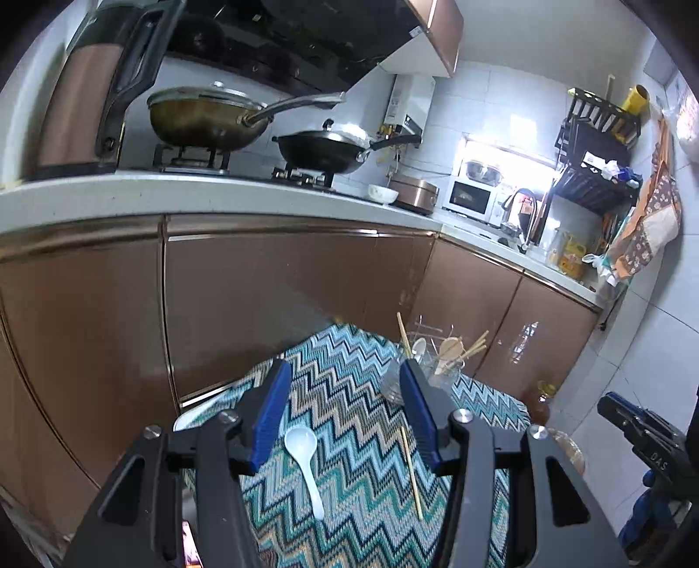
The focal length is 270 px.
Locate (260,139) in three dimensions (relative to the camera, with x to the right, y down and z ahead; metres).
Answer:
(-0.331, -0.601, 0.878)

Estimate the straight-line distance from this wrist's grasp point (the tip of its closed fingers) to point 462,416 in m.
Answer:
0.067

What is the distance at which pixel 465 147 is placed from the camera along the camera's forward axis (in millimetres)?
1506

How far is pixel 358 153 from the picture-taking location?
74.7cm

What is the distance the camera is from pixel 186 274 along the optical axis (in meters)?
0.327

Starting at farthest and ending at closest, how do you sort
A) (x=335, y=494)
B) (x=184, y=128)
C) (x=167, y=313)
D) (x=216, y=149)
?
(x=216, y=149) → (x=184, y=128) → (x=167, y=313) → (x=335, y=494)

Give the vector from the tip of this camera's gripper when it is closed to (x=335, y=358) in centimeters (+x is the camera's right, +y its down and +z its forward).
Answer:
(-2.3, 11.3, 47.4)

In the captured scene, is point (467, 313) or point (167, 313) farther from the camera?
point (467, 313)

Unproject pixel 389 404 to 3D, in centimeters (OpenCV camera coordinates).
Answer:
(8.8, 22.0, 49.8)

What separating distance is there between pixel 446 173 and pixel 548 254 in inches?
34.00

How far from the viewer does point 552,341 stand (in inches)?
37.40

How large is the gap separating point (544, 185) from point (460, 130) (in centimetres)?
67.9

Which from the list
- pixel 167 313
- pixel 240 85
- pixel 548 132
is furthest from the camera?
pixel 548 132

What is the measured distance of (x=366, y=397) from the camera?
19.85 inches

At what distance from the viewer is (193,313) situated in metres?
0.361

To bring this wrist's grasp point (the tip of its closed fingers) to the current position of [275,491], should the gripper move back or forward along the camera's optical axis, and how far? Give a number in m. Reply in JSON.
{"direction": "forward", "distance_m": 0.145}

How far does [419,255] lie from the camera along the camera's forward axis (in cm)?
110.2

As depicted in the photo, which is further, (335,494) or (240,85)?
(240,85)

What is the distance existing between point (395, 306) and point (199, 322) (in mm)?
849

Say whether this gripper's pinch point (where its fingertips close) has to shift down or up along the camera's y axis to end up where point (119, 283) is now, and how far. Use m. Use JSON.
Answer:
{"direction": "up", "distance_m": 0.048}

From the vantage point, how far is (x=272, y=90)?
791 mm

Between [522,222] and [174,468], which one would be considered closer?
[174,468]

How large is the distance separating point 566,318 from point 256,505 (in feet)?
4.236

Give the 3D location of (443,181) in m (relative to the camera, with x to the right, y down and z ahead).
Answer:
(0.664, -0.761, 1.623)

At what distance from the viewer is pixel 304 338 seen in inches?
25.46

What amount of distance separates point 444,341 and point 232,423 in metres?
0.494

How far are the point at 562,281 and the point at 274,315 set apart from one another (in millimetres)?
1151
